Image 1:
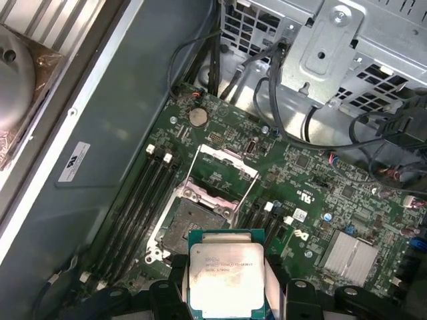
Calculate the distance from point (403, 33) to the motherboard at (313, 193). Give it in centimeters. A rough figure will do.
16
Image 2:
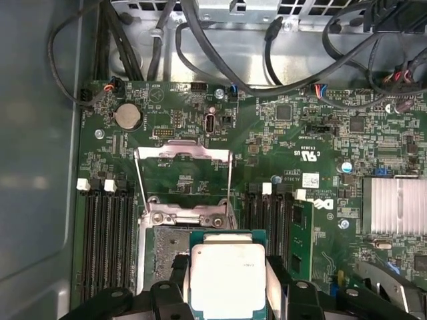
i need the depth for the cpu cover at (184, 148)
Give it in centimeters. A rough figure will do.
21
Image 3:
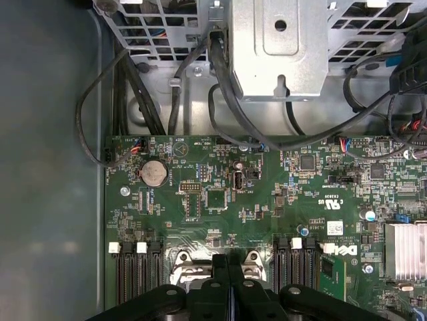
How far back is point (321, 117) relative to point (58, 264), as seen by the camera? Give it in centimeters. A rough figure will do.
8
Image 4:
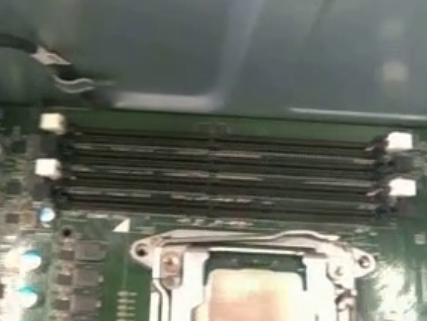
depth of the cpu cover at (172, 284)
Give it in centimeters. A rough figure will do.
24
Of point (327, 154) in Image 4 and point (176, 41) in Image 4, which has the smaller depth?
point (176, 41) in Image 4
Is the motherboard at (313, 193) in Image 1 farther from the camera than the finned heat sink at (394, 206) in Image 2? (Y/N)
Y
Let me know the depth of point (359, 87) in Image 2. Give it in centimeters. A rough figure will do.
22
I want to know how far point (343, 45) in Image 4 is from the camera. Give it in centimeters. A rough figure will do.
21
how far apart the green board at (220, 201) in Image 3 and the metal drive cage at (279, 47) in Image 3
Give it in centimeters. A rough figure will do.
12
